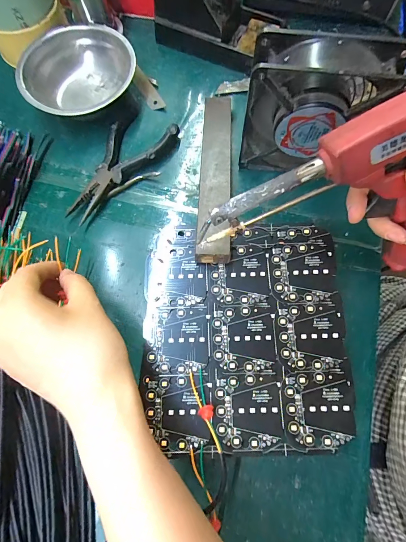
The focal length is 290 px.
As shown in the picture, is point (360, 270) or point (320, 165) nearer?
point (320, 165)

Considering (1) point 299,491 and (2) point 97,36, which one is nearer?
(1) point 299,491

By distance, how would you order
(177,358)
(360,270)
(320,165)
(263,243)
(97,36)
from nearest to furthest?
(320,165)
(177,358)
(263,243)
(360,270)
(97,36)

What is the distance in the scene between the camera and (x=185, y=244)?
0.26 meters

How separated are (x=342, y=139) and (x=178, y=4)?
0.29 meters

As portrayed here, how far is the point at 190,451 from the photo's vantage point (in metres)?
0.22

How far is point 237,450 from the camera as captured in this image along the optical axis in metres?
0.21

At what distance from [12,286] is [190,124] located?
26.3 centimetres

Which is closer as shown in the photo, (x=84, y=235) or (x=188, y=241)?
(x=188, y=241)

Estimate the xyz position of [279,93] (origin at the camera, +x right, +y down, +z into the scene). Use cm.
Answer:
(6.1, -14.2, 23.0)

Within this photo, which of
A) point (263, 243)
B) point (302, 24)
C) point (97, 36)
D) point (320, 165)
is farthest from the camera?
point (302, 24)

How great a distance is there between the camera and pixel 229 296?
247 millimetres

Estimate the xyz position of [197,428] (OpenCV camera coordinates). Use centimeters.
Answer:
(-0.5, 12.0, 22.0)

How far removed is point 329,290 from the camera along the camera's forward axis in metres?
0.25

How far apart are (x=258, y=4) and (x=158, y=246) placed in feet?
1.15

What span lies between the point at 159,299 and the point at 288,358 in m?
0.12

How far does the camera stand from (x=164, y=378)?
230mm

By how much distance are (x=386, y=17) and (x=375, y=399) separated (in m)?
0.46

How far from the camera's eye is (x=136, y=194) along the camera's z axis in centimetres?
31.7

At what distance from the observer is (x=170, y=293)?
0.25 meters

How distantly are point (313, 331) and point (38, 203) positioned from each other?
307mm

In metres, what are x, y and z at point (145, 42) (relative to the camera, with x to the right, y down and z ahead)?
(-0.075, -0.297, 0.375)

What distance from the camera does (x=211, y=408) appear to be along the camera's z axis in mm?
212
